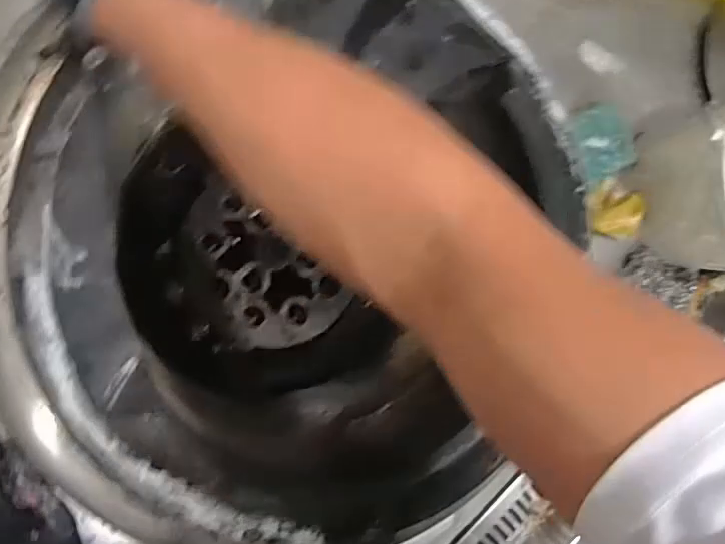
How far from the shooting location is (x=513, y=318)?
0.616ft

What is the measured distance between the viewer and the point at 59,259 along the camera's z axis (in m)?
0.358

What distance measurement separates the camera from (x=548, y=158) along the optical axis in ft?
1.518

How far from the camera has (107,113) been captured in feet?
1.253

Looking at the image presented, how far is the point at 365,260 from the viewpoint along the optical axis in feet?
0.773

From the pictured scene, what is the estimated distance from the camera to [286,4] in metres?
0.420

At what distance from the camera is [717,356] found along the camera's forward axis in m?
0.162

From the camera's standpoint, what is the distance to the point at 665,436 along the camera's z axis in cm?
14.4
